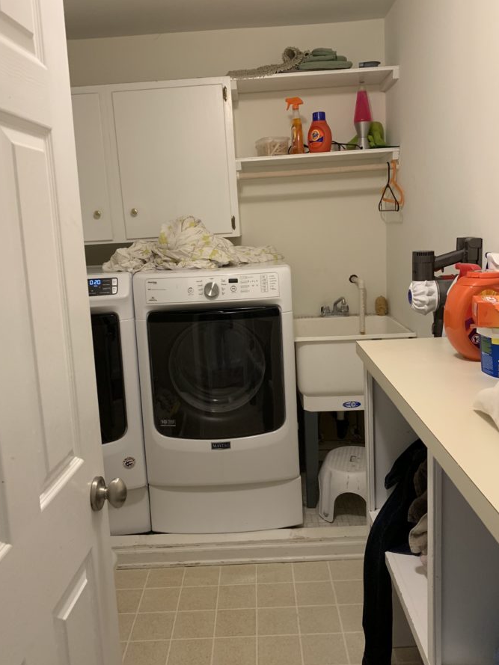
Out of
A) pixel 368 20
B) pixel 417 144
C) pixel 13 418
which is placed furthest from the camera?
pixel 368 20

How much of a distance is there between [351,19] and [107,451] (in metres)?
2.40

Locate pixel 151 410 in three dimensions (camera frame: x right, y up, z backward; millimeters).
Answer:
(-417, -330, -2499)

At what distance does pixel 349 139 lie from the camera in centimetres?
309

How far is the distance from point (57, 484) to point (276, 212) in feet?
8.01

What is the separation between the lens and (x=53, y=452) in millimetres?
910

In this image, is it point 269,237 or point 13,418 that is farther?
point 269,237

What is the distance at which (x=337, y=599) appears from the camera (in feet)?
7.03

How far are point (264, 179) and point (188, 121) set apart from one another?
534 millimetres

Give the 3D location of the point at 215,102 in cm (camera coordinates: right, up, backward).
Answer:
(-16, 108, -275)

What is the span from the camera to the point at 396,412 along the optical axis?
160cm

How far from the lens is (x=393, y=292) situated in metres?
3.06

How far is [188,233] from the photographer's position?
2575mm

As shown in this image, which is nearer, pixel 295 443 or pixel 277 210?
pixel 295 443

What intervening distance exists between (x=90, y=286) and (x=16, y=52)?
5.35ft

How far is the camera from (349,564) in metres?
2.34

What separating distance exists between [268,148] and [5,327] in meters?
2.34

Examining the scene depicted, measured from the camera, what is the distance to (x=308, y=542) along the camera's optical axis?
2.46 metres

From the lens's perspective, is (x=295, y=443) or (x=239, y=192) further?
(x=239, y=192)

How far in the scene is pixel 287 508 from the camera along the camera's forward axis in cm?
257

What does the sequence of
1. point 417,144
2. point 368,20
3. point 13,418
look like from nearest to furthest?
1. point 13,418
2. point 417,144
3. point 368,20

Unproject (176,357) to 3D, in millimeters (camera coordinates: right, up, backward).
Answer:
(-310, -107, -2479)

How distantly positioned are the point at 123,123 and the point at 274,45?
2.93ft
